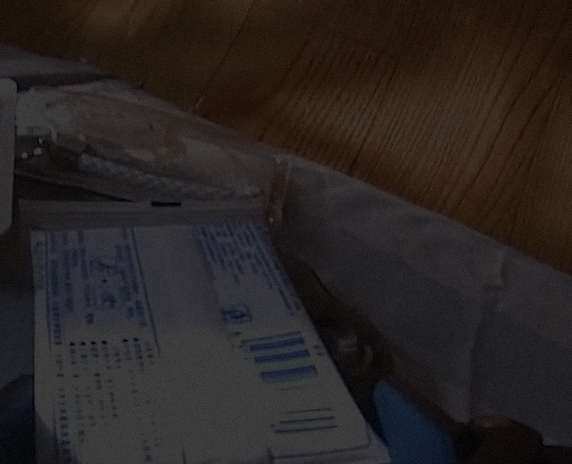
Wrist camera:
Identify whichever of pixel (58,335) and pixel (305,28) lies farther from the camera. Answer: Pixel (305,28).
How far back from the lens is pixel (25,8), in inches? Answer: 14.6 in.
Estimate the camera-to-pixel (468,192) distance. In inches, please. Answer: 13.4 in.
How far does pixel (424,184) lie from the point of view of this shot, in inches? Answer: 13.3 in.
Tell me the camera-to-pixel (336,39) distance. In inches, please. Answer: 14.1 in.
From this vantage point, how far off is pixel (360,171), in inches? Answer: 13.2 in.
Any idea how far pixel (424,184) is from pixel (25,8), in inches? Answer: 10.2 in.
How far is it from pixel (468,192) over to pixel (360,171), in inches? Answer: 2.3 in.
